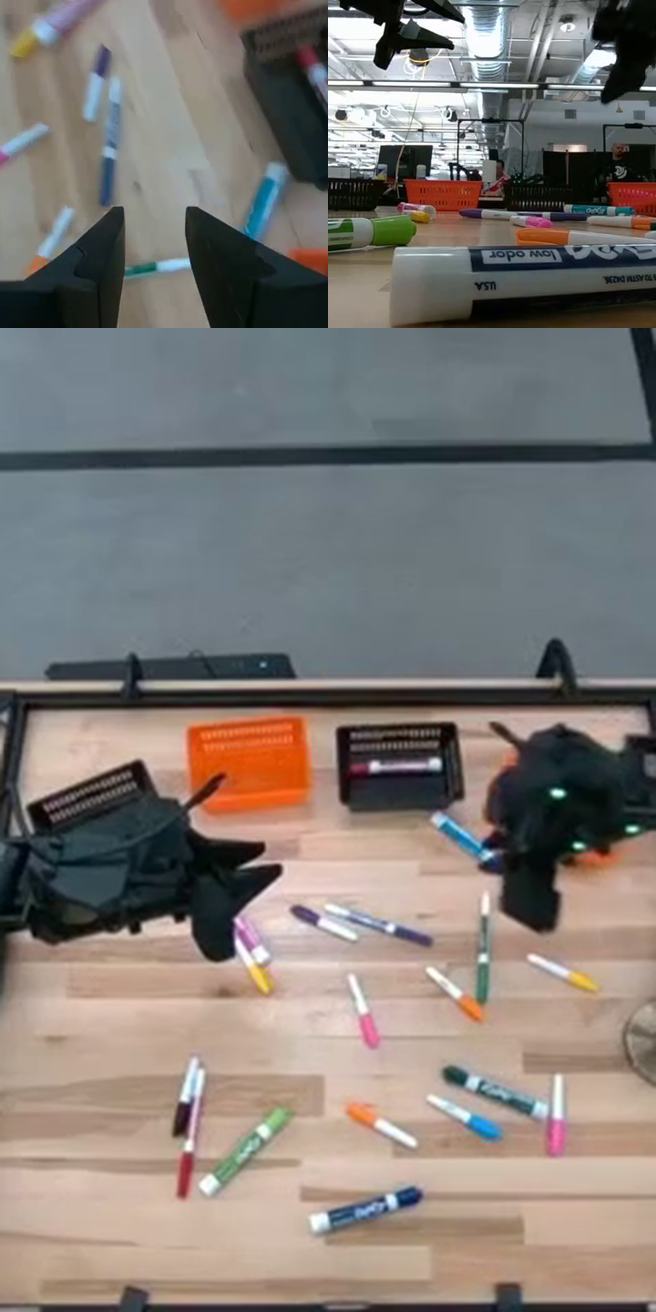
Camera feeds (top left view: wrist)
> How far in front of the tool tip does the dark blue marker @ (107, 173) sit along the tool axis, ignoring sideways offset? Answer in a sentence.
The forward distance from the fingertips along the tool axis to the dark blue marker @ (107, 173) is 170 mm.
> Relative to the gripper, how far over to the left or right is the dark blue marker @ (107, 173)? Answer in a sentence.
The lateral move that lines the hand up with the dark blue marker @ (107, 173) is 30 mm to the left.
